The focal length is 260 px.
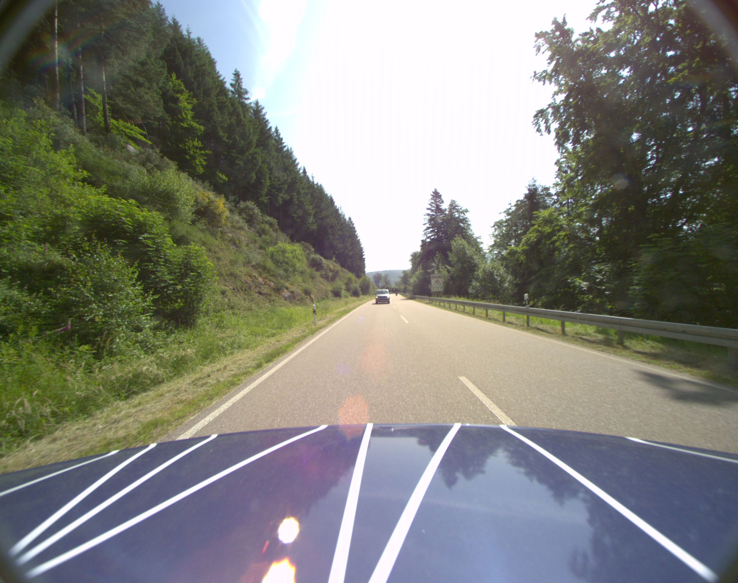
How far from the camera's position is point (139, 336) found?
22.9 feet

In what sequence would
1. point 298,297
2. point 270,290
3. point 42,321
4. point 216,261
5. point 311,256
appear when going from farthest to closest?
point 311,256
point 298,297
point 270,290
point 216,261
point 42,321

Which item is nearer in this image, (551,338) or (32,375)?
(32,375)

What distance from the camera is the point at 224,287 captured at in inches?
624

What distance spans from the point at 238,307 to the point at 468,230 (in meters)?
64.6

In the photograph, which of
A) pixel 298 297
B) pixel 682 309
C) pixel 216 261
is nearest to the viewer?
pixel 682 309

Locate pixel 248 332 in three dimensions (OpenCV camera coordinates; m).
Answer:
(-5.11, 1.58, 10.90)

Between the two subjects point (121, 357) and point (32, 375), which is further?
point (121, 357)

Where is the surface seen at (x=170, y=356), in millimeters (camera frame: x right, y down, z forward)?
(-5263, 1644, 6826)

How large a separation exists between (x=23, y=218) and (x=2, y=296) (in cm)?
358

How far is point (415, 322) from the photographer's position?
13735 mm

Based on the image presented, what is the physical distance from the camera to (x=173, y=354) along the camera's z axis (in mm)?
7002

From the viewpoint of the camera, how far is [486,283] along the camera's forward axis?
111 feet

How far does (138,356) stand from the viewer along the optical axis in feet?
21.7

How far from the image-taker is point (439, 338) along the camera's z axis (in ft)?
29.0

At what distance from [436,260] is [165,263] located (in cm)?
5166

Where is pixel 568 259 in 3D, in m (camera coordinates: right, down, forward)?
(13.89, -2.46, 18.17)

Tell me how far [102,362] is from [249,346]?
3772 mm

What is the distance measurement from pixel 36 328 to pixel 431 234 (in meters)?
72.7

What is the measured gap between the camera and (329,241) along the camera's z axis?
74134 mm

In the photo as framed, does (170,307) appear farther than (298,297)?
No

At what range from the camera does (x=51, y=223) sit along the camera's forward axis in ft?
26.9

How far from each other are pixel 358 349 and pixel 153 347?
5.49 meters
